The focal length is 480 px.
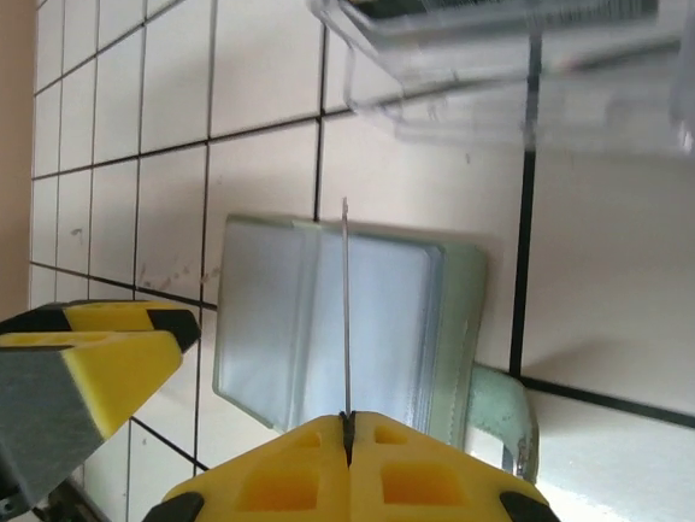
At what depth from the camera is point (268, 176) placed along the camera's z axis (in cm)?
24.8

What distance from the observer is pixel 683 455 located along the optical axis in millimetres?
125

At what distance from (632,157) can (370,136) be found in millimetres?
99

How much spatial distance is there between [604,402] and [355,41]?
0.167 m

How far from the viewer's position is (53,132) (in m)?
0.505

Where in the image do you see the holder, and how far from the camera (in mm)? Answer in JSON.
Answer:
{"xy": [314, 335], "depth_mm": 210}

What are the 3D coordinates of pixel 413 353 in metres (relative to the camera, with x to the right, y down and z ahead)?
(0.024, 0.034, 0.175)

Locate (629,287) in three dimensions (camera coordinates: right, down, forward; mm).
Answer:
(79, 7, 134)

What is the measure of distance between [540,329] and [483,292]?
0.073 ft

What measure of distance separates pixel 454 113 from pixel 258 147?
0.119 meters

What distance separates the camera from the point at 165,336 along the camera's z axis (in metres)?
0.183

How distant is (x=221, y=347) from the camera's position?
10.36 inches

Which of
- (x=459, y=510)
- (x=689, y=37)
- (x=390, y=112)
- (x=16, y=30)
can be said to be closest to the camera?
(x=459, y=510)

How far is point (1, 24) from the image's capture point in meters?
0.580

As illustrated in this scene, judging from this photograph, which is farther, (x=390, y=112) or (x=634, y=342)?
(x=390, y=112)

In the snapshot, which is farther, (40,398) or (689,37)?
(40,398)

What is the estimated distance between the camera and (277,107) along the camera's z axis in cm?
24.3

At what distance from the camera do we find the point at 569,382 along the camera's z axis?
0.145m
